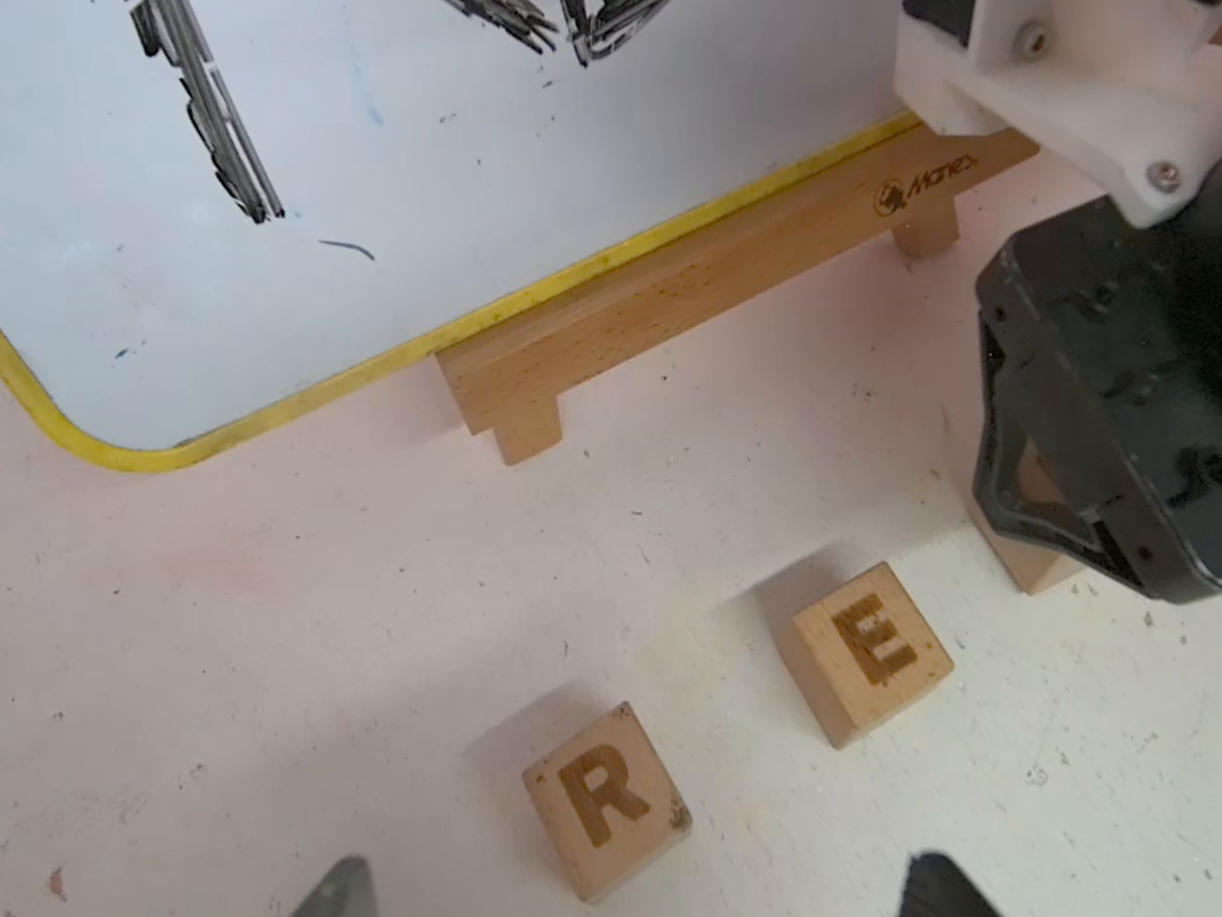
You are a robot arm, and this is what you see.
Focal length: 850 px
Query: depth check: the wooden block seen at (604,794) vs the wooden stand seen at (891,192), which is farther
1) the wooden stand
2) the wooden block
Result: 1) the wooden stand
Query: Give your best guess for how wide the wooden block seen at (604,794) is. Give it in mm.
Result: 29mm.
